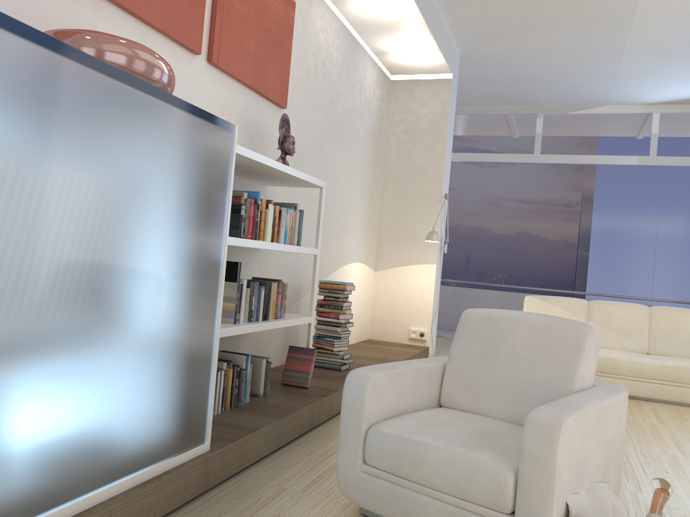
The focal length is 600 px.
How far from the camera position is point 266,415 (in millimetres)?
3193

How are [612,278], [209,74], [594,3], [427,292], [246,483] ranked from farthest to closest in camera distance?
[612,278]
[427,292]
[594,3]
[209,74]
[246,483]

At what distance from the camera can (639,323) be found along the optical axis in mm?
5994

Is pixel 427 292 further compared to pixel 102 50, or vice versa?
pixel 427 292

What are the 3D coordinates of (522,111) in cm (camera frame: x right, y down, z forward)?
(265, -220, 891)

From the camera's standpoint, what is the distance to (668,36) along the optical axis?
19.8ft

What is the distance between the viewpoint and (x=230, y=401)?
3.29 m

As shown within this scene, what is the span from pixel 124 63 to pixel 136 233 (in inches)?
23.4

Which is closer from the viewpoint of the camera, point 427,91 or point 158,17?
point 158,17

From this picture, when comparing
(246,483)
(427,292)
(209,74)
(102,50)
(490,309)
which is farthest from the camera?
(427,292)

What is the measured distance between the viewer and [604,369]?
552 centimetres

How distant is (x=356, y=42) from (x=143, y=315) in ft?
14.5

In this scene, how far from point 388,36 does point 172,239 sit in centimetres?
426

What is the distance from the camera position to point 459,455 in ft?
7.00

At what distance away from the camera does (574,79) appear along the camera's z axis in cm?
756

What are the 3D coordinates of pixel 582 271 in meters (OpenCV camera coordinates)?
(3.41, 0.19, 8.57)

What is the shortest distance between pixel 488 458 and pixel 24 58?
6.19 feet

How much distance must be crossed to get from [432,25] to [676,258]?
5.01 metres

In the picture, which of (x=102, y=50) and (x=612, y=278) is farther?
(x=612, y=278)

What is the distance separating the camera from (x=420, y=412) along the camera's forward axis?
2.62m

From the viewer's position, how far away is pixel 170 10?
10.1 feet

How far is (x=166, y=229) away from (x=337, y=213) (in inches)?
139

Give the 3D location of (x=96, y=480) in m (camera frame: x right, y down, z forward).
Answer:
(-0.80, 0.71, 1.92)
